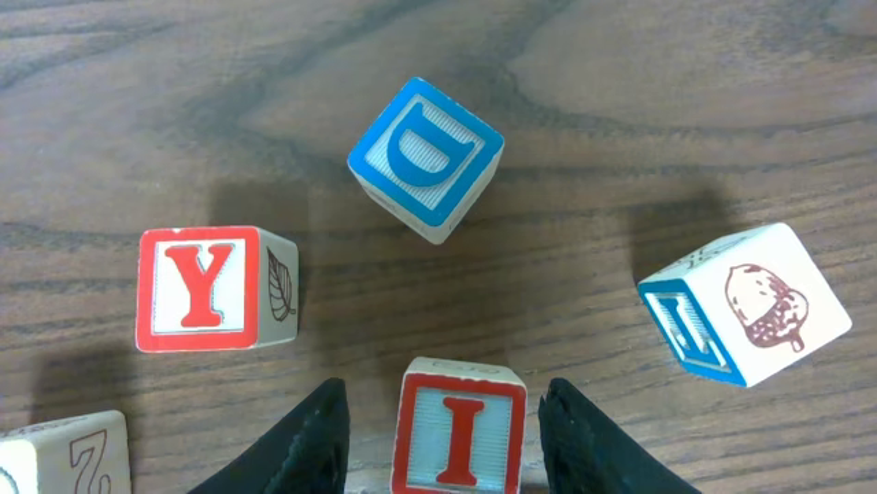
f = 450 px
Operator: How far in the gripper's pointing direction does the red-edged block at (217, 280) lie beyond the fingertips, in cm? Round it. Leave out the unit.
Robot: 2
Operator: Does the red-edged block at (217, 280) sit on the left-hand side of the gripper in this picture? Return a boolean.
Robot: true
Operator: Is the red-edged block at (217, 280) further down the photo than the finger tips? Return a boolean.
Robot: false
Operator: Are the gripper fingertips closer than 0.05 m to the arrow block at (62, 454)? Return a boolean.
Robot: false
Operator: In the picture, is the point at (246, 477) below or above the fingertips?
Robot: below
